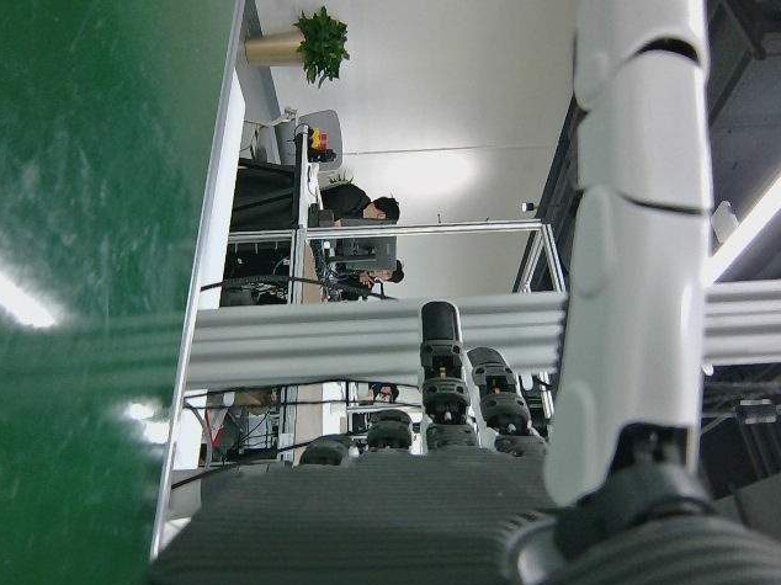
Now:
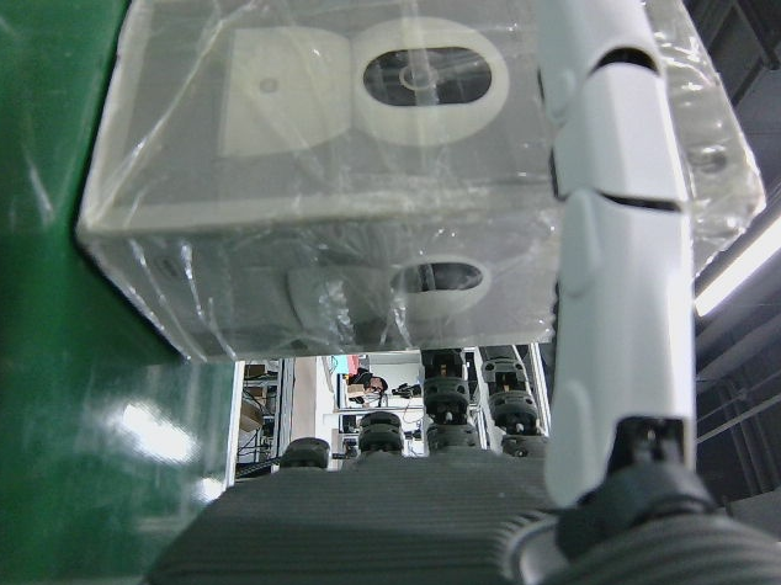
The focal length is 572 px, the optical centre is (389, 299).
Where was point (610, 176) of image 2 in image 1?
moved
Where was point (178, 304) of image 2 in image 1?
out of view
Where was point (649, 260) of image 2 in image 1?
moved
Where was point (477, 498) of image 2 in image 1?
on the gripper
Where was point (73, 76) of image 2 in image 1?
out of view
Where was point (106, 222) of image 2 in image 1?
out of view
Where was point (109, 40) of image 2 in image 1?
out of view
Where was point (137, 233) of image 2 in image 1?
out of view
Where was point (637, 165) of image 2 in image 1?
moved
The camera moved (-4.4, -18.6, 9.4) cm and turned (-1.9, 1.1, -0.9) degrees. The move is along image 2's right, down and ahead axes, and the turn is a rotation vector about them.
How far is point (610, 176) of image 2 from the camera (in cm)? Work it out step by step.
In image 1: it moved, so can't triangulate
Depth ≈ 8.0 cm
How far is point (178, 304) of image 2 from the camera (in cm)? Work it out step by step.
In image 1: out of view, so can't triangulate
Depth ≈ 14.4 cm
